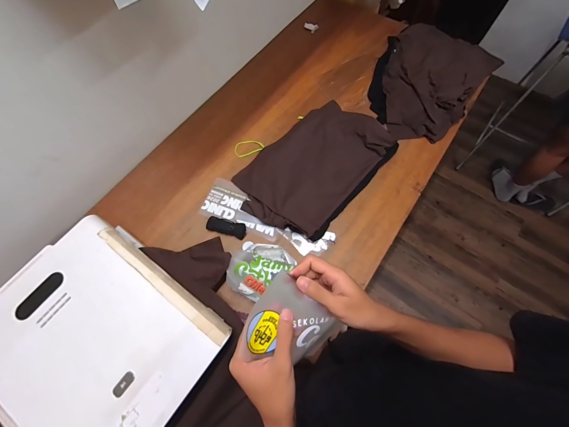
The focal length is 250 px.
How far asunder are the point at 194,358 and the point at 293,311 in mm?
350

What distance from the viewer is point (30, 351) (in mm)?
559

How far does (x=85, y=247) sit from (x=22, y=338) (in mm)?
221

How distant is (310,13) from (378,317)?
147.6 centimetres

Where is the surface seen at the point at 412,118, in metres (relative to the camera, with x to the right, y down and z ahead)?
(0.483, -0.358, 0.957)

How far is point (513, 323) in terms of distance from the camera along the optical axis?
34.3 centimetres

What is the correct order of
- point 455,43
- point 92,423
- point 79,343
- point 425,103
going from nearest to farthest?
point 92,423 → point 79,343 → point 425,103 → point 455,43

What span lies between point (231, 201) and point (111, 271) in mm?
399

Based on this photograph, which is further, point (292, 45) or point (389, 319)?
point (292, 45)

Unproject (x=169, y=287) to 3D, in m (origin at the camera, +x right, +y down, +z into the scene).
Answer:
(-0.275, 0.176, 0.608)

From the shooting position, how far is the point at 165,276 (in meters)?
0.630

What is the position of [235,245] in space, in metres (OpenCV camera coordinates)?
(-0.157, 0.102, 0.822)

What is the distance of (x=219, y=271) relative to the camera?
0.734 meters

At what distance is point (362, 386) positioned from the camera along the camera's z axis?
0.391 metres

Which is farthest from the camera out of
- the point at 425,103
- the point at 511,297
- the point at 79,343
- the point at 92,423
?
the point at 511,297

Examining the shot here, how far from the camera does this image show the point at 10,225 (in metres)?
0.704

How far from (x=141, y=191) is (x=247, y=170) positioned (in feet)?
1.316

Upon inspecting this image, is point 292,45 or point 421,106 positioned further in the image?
point 292,45

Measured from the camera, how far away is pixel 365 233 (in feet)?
2.739

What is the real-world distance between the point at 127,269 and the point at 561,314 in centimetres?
224.6

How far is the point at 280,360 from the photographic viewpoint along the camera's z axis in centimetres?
29.5

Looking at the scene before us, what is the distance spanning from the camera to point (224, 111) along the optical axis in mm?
1030

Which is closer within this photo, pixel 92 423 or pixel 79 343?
pixel 92 423
